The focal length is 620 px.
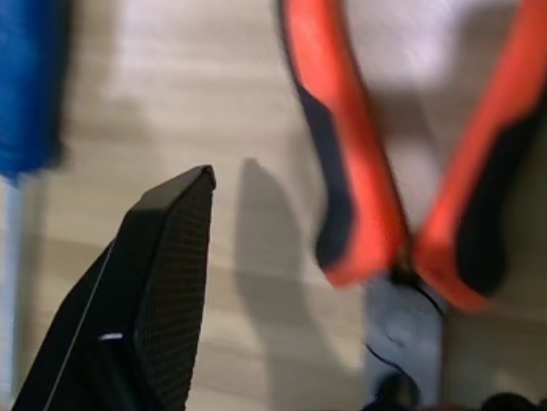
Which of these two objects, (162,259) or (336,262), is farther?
(336,262)

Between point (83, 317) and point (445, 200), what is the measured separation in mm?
82

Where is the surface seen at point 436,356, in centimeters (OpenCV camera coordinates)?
(4.0, 3.7, 15.2)

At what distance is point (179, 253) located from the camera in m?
0.11

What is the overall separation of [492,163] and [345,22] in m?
0.05

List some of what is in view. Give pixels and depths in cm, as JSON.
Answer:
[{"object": "orange-and-black-handled pliers", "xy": [348, 113], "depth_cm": 13.9}]

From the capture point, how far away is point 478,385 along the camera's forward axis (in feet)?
0.52

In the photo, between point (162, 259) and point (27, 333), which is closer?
point (162, 259)

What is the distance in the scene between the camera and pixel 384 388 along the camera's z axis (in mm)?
156

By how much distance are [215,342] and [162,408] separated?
0.08 meters

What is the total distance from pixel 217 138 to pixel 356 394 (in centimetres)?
7.6

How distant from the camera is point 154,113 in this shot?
0.551 feet

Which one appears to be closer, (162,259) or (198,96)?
(162,259)

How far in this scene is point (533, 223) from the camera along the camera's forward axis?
14.5 centimetres

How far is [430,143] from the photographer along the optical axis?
5.83 inches

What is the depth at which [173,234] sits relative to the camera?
10.7cm

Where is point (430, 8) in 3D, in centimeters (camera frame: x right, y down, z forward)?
(3.7, -4.7, 14.0)

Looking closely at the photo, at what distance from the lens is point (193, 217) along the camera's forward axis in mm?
118
